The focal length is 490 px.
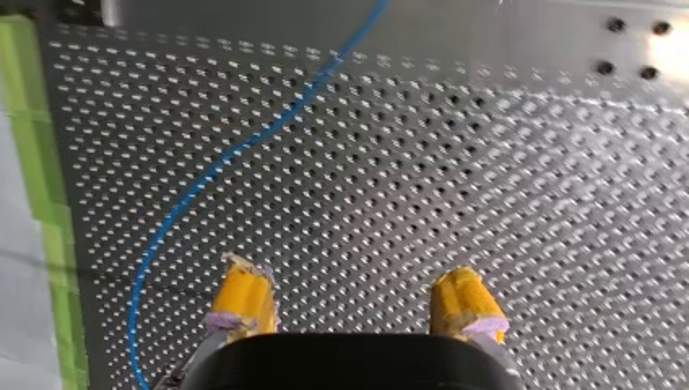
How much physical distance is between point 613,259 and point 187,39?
1.359 feet

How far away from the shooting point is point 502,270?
447 millimetres

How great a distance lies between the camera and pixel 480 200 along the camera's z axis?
427 mm

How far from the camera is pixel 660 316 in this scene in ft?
1.409

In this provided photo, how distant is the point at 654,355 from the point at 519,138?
239mm

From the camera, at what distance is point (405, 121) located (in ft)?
1.370

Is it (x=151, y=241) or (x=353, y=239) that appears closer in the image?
(x=353, y=239)

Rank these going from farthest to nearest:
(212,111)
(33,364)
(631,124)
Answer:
(33,364)
(212,111)
(631,124)

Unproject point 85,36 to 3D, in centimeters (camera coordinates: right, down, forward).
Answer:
(-24.0, -15.8, 45.1)

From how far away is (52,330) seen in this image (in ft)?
2.042

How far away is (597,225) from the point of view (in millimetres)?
415

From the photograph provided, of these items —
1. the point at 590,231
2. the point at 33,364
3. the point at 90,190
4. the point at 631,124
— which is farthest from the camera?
the point at 33,364

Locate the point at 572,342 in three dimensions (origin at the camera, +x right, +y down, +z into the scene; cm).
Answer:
(21.1, 12.4, 45.8)

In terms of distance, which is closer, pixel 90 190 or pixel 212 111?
pixel 212 111

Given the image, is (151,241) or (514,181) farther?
(151,241)

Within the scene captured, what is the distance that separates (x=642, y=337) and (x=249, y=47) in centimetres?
43.2

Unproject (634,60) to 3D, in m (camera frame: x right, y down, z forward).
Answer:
(0.211, -0.108, 0.359)

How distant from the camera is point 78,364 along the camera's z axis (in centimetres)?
63.3

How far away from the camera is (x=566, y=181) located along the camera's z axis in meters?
0.405

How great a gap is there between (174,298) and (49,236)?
0.525 feet

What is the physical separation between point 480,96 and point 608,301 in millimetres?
217

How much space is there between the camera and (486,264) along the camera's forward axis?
0.448m

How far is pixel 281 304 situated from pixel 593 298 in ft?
0.990
